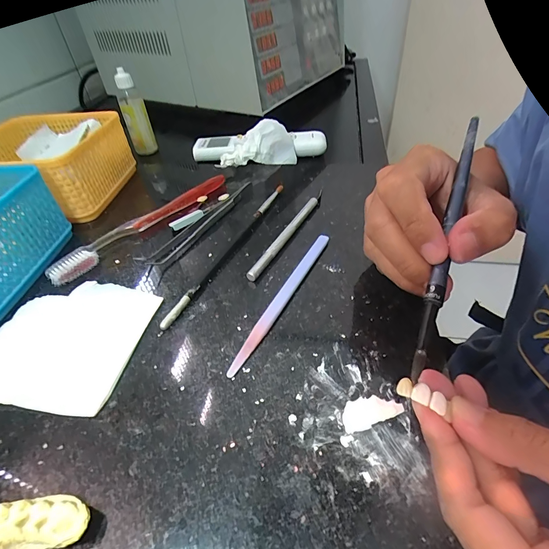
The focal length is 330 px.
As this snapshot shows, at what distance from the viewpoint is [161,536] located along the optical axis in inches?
5.41

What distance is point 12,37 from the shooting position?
430mm

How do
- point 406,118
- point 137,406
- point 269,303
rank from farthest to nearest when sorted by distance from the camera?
point 406,118, point 269,303, point 137,406

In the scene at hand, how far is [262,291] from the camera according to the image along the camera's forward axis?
23.6 cm

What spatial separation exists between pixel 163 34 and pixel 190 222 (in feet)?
1.266

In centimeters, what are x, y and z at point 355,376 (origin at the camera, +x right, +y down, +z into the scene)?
(4.6, 5.7, 18.4)

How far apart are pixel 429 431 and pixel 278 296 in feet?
0.395

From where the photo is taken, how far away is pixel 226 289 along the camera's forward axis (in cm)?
24.0

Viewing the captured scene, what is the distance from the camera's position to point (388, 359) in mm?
189

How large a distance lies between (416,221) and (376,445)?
11.0cm

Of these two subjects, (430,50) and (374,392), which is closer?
(374,392)

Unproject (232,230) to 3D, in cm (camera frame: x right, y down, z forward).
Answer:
(-3.8, -3.9, 29.4)

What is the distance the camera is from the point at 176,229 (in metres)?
0.297

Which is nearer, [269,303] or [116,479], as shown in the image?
[116,479]

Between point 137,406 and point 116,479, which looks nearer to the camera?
point 116,479

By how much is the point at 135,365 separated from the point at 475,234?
0.201 m

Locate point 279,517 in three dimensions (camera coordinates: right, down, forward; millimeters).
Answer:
(2, 103, 140)

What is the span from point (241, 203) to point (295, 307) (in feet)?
0.482

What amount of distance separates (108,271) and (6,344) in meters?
0.083

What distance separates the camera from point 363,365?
0.189m

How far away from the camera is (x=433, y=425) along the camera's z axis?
140 mm

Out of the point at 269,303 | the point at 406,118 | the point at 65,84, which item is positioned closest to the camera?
the point at 269,303

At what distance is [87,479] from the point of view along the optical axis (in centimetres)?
15.5
